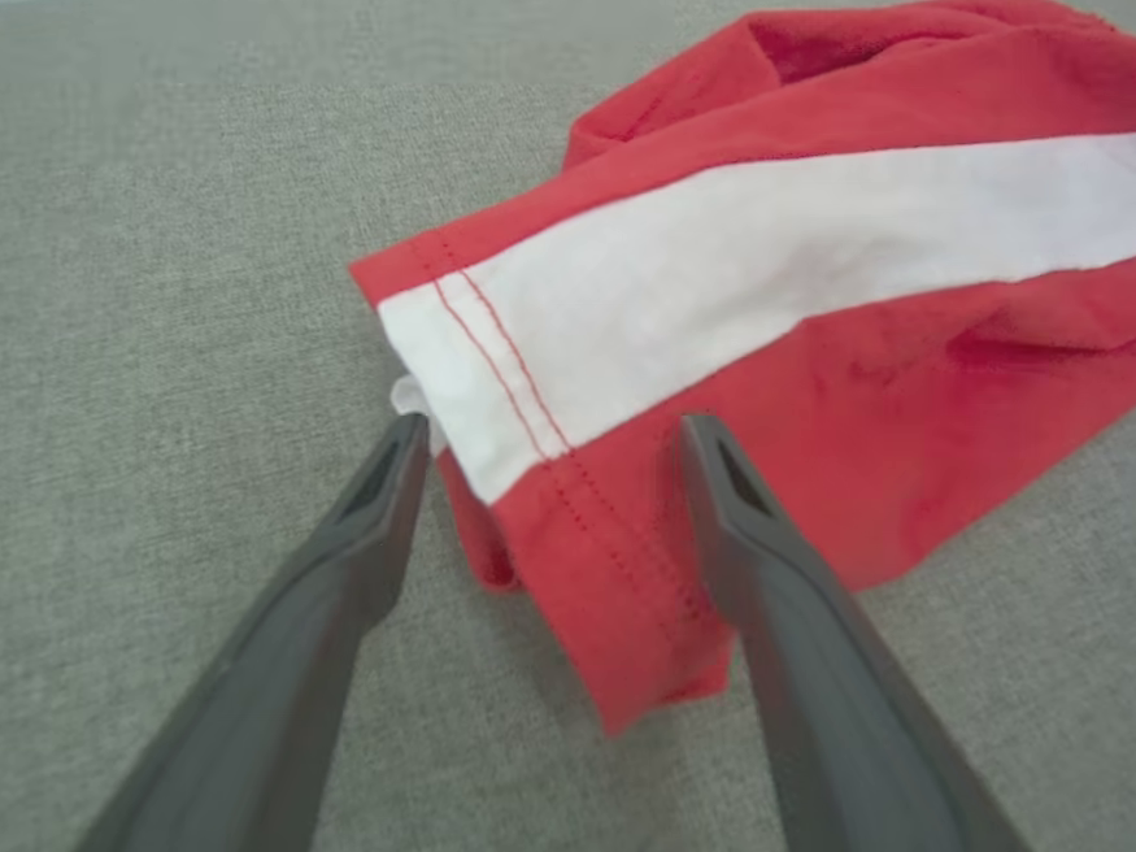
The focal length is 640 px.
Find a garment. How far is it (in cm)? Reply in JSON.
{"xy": [893, 237], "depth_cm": 13.2}
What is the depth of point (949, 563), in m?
0.13
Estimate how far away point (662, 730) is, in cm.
11.0
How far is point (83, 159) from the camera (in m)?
0.17
